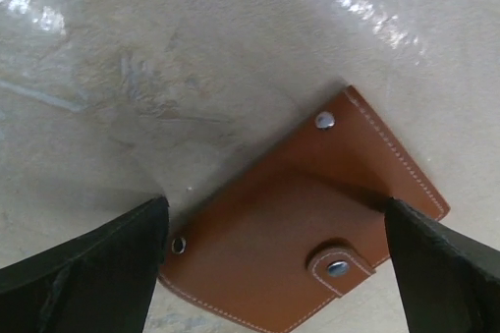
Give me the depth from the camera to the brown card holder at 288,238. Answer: approximately 0.150 m
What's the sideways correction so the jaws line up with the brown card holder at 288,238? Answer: 0.005 m to the right
